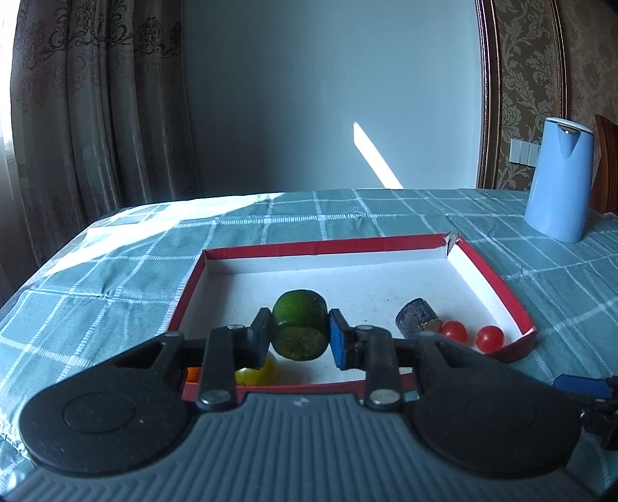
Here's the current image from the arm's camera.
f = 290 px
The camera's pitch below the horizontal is 29 degrees.
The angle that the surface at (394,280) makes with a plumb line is 87 degrees.
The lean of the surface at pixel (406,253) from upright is 18 degrees.
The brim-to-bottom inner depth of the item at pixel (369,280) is 3.0 cm.
